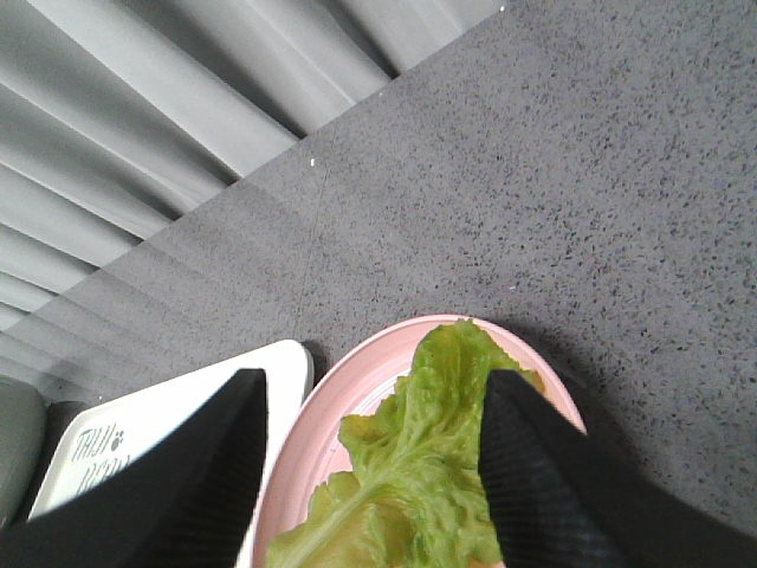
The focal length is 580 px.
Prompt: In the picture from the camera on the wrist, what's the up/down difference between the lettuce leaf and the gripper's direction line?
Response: The gripper-frame vertical offset from the gripper line to the lettuce leaf comes out to 5.2 inches down.

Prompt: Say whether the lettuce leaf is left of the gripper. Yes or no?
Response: No

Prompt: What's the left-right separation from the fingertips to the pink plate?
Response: The sideways correction needed to align the end effector with the pink plate is 0.3 inches left.

